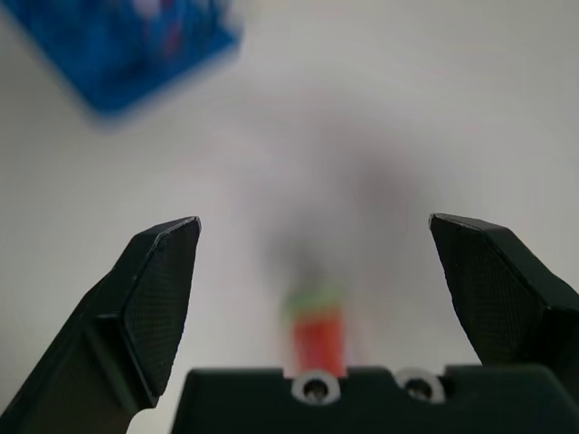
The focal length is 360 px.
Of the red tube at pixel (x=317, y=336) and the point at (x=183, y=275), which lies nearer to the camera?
point at (x=183, y=275)
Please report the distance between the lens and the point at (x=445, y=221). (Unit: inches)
3.7
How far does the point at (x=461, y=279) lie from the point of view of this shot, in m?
0.086
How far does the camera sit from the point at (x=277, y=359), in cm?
19.0
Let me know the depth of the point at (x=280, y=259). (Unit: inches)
8.5
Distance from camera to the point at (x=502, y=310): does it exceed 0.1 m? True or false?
false
